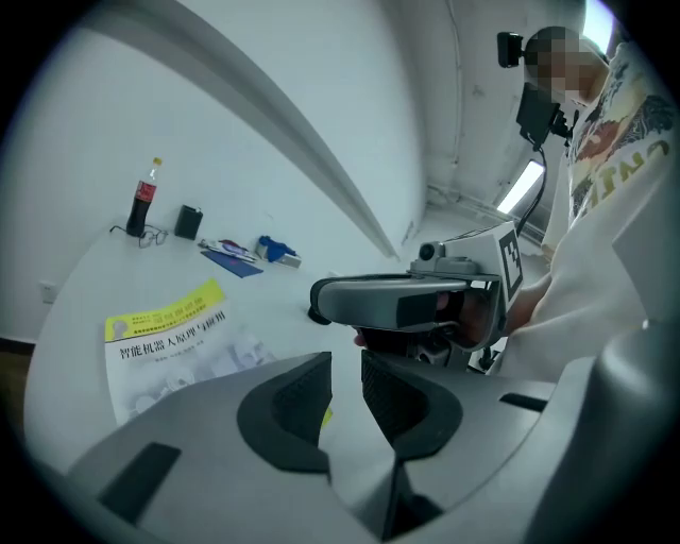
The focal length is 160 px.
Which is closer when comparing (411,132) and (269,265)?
(269,265)

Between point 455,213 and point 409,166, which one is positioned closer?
point 409,166

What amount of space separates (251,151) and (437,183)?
10.947 feet

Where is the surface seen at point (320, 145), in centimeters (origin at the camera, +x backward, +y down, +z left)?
(-79.9, -74.9, 14.4)

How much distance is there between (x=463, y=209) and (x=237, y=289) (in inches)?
168.17

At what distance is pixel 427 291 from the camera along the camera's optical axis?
96 millimetres

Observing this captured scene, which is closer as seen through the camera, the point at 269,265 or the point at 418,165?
the point at 269,265

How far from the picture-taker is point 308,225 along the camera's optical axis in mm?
1201

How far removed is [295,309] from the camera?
49.3 cm

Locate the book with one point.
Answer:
(170, 340)

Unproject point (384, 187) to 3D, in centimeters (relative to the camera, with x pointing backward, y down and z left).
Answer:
(-155.5, -89.0, -41.2)

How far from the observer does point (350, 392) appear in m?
0.274

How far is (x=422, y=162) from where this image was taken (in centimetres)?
215.4

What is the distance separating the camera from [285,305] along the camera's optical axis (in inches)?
19.02

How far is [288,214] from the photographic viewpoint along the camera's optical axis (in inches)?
39.61

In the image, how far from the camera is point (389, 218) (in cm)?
201.6

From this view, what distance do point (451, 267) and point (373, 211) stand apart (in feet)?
5.268

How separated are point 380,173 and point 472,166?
2.142 meters
